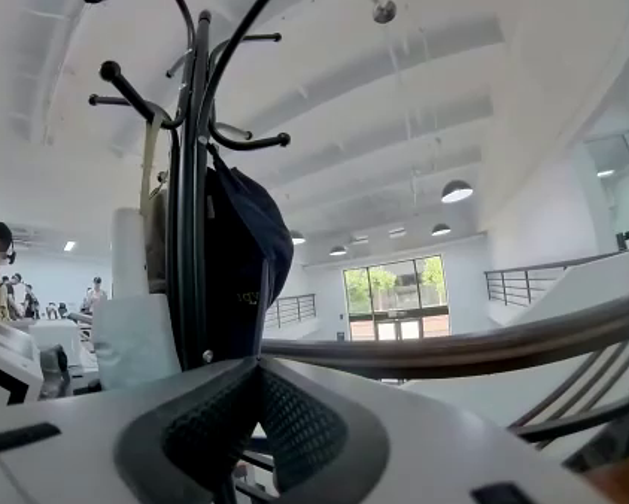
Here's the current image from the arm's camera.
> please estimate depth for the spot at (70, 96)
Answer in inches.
It's about 57.6 inches away.
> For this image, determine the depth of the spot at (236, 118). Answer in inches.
Maybe 118.7 inches.
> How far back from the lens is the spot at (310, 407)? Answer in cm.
The depth is 7.2 centimeters.
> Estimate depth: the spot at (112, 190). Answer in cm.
The spot at (112, 190) sits about 317.0 centimeters away.
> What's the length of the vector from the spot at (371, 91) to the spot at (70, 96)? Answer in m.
Best guess: 4.194 meters.
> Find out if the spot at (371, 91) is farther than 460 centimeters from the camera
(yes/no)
no
